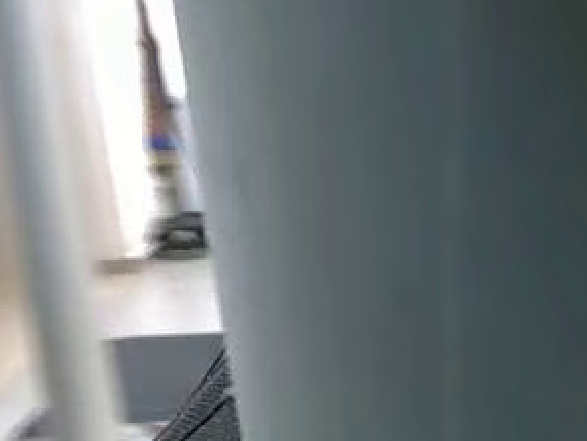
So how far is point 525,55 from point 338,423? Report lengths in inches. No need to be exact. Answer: Approximately 1 inch
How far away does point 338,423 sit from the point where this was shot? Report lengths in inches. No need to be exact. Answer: Approximately 2 inches
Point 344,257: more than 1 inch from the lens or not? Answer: Yes
